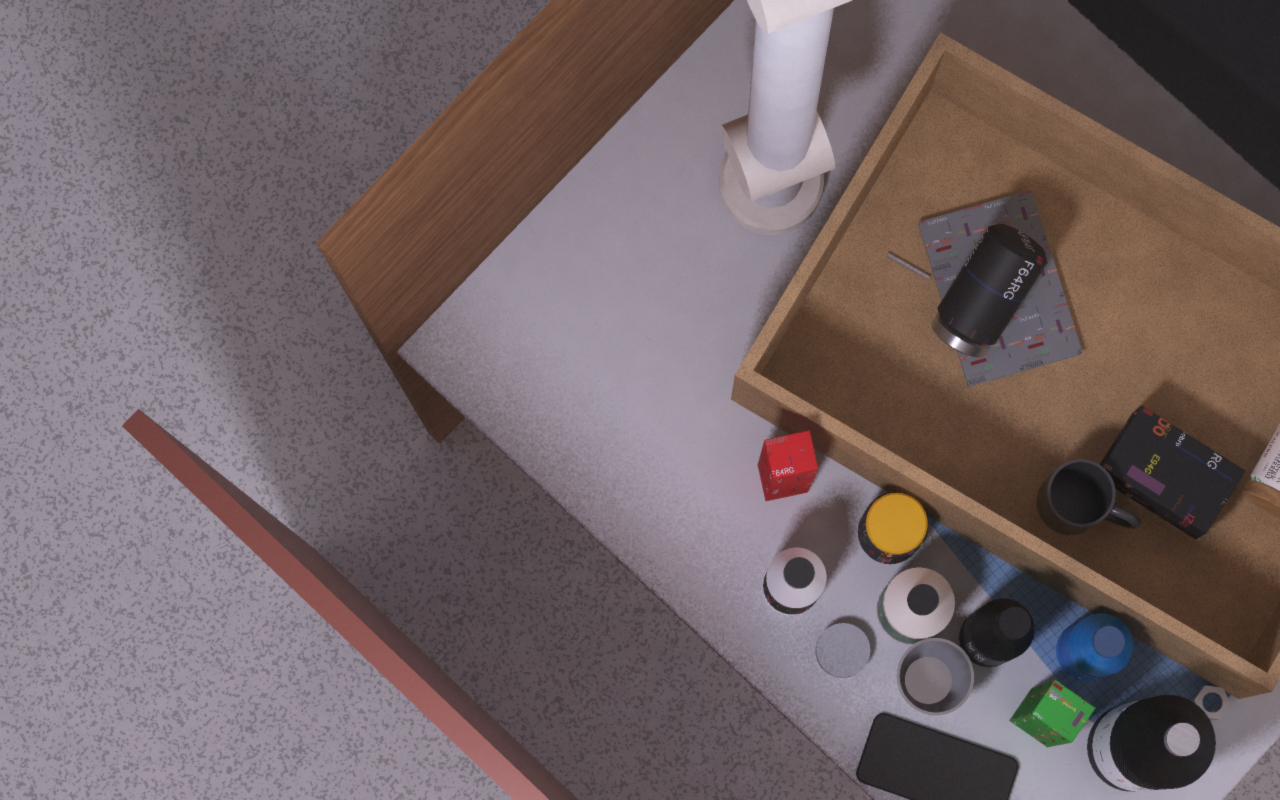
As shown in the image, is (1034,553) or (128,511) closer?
(1034,553)

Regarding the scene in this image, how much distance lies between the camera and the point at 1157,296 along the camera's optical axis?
3.102 metres

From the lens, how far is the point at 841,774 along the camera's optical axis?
3740mm

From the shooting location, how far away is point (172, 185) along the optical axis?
3.851 metres

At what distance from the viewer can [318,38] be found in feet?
12.719

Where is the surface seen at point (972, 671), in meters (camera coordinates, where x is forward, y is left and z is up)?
(2.970, -0.329, -0.269)

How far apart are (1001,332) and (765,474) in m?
0.286

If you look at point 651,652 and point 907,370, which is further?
point 651,652

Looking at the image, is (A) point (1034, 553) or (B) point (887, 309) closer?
(A) point (1034, 553)

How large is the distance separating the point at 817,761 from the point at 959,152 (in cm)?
94.7

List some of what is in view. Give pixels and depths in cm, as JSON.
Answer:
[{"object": "cylinder", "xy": [842, 650], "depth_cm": 303.1}, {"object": "mug", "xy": [1081, 499], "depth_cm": 306.9}]

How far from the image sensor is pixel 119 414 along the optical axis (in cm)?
381.0

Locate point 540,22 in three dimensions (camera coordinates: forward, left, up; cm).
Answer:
(258.3, 8.6, 32.5)

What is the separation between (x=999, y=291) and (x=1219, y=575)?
1.230 ft

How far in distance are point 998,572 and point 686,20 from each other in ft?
2.118

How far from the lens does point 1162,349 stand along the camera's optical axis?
10.152 feet

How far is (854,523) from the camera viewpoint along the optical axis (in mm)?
3074

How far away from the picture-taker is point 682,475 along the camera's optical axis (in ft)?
10.113
